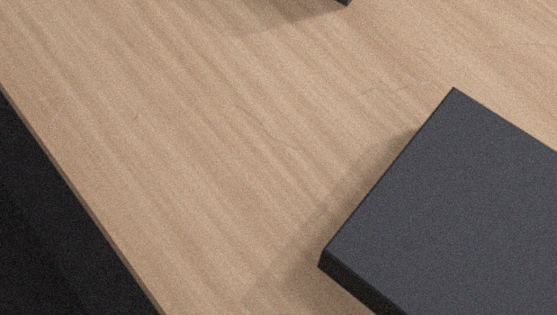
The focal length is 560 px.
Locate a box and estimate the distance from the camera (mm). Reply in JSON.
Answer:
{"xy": [476, 238], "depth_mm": 176}

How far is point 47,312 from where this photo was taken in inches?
28.66

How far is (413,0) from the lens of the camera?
0.803 ft

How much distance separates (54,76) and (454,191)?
0.544ft

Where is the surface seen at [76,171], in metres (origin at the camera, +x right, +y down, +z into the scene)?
(-0.080, 0.006, 0.216)

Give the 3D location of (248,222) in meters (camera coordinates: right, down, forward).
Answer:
(-0.011, 0.024, 0.208)

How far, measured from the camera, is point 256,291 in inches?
7.82

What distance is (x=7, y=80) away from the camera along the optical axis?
0.758 feet

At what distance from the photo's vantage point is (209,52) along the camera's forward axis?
23.6 centimetres

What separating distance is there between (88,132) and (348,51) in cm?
11.3

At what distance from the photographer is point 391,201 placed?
180mm

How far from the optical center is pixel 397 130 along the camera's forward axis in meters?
0.222

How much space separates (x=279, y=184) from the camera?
0.700 feet

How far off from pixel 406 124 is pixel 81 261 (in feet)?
2.894
